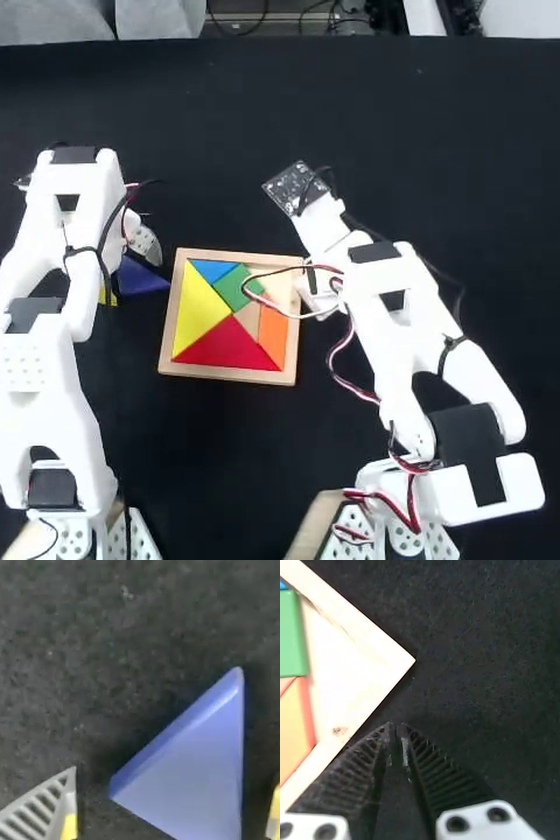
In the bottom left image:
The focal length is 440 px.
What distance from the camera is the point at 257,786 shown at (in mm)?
120

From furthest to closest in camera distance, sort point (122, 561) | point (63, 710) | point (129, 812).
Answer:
point (129, 812) > point (63, 710) > point (122, 561)

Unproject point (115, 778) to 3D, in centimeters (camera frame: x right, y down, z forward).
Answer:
(-0.7, 2.2, 12.5)

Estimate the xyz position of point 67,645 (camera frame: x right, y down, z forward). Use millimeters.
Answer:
(-17, -12, 101)

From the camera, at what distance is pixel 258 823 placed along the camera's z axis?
0.423 ft

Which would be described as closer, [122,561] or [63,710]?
[122,561]

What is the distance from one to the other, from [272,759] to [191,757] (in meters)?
0.02

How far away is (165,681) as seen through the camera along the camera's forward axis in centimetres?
10.4

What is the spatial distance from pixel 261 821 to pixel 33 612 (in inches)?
3.35

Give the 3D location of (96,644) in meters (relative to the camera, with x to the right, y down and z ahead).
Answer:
(-0.010, -0.013, 0.100)

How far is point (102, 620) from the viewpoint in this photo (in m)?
0.10

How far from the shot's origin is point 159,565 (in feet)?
0.29

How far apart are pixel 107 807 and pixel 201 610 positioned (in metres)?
0.07

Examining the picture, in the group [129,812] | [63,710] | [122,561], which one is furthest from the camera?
[129,812]

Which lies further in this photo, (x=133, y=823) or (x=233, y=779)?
(x=133, y=823)

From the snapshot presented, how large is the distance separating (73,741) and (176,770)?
2.9 centimetres

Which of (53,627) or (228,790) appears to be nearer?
(53,627)

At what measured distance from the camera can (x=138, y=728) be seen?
0.373 ft

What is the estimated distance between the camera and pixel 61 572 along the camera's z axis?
0.295 ft

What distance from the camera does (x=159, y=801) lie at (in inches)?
4.81

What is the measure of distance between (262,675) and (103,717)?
0.04 meters

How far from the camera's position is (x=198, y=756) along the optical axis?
113mm

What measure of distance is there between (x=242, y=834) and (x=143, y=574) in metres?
0.08
